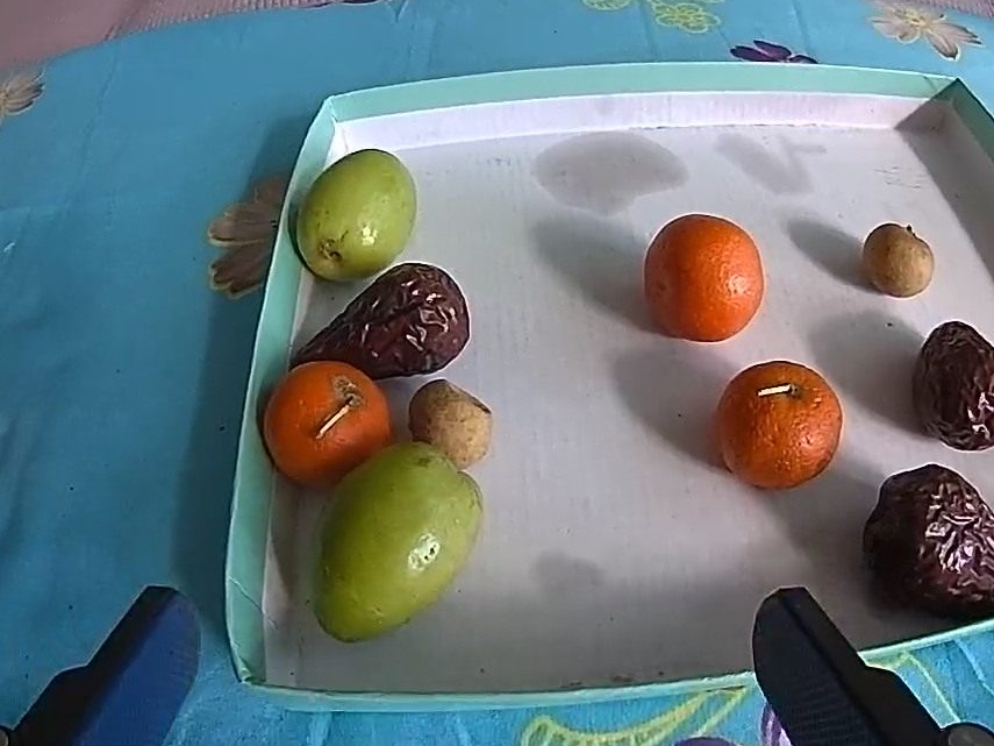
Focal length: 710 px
Q1. How long is the green fruit at (x=400, y=528) at its longest point? Report lengths in m.
A1. 0.051 m

Q2. Determine the physical width of the green fruit at (x=400, y=528). Report lengths in m.
A2. 0.035 m

Q3. I want the one farther from the camera, the orange at (x=703, y=271) or the green fruit at (x=400, y=528).
A3. The orange

